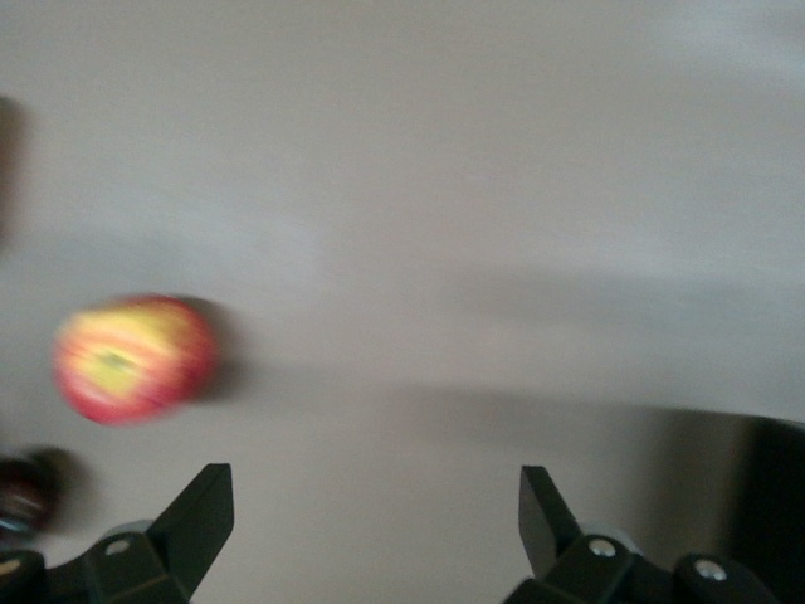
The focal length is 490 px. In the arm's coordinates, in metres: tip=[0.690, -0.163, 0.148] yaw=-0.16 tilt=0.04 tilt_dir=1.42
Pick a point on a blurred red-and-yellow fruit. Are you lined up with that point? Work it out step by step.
Blurred red-and-yellow fruit: at (132, 360)
Where the gripper would land: (391, 393)
Gap right in the image ≈ -0.132 m
Gap up in the image ≈ 0.032 m
Image right, in the arm's axes = (cos(yaw), sin(yaw)) = (cos(-0.16), sin(-0.16)) = (0.987, -0.159)
Image up, in the arm's axes = (-sin(yaw), cos(yaw)) = (0.159, 0.987)
Move = gap right × image right + gap up × image up = -0.132 × (0.987, -0.159) + 0.032 × (0.159, 0.987) = (-0.125, 0.053) m
Goal = tip + move = (0.690, -0.163) + (-0.125, 0.053) = (0.565, -0.110) m
Distance to move = √((-0.125)² + 0.053²) = 0.136 m
Lined up (within 0.02 m)? 0.136 ≥ 0.02, so no
